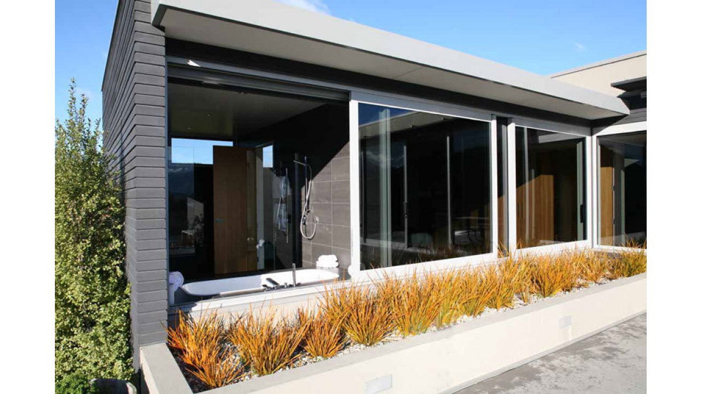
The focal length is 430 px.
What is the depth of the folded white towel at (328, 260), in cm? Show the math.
Edges: (315, 262), (338, 261)
Actual size: about 30.8 cm
Apparent size = sqrt((338 - 315)^2 + (262 - 261)^2) = 23 px
Distance from the camera = focal length * actual size / apparent size = 430 * 30.8 / 23 = 575.8 cm
